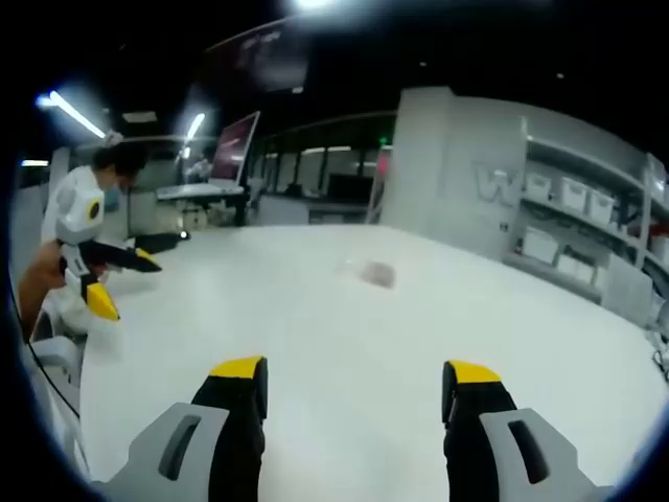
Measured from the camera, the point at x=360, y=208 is 2.77m away.
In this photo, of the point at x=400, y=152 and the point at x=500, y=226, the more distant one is the point at x=400, y=152.
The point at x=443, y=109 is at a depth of 2.12m.
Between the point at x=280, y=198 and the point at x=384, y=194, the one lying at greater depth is the point at x=384, y=194.
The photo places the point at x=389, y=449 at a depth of 0.12m.
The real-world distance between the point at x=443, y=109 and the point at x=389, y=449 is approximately 3.08m.
